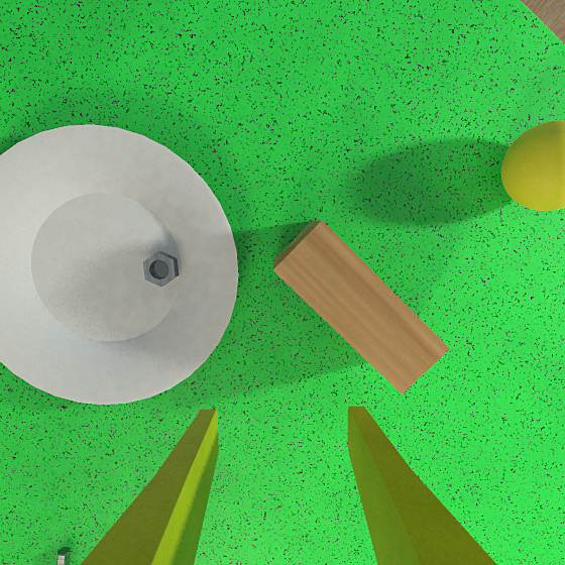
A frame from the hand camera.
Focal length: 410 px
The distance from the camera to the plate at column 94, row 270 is 22.4 centimeters.
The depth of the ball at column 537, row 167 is 18.9 centimeters.
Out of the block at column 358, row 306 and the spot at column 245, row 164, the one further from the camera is the spot at column 245, row 164.
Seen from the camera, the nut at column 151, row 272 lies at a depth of 21.9 centimeters.
